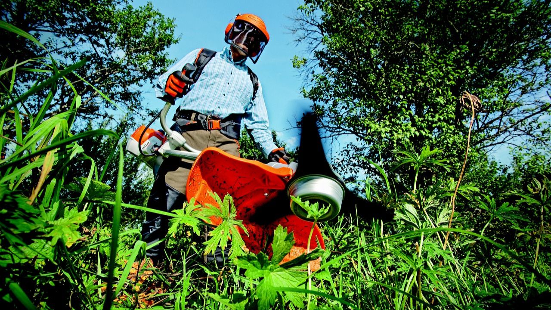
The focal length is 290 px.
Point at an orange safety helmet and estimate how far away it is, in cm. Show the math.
Location: (247, 35)
Endpoints: (234, 18), (261, 52)
Span in pixels = sqrt((261 - 234)^2 + (52 - 18)^2) = 43 px
Actual span: about 31.3 cm
Depth = focal length * actual span / span in pixels = 290 * 31.3 / 43 = 211.1 cm
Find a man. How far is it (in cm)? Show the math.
Location: (212, 117)
Endpoints: (148, 254), (256, 16)
Span in pixels = sqrt((256 - 148)^2 + (254 - 16)^2) = 261 px
Actual span: about 172.6 cm
Depth = focal length * actual span / span in pixels = 290 * 172.6 / 261 = 191.8 cm
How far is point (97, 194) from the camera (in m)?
0.79
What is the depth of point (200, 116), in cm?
184.3
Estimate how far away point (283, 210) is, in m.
1.26
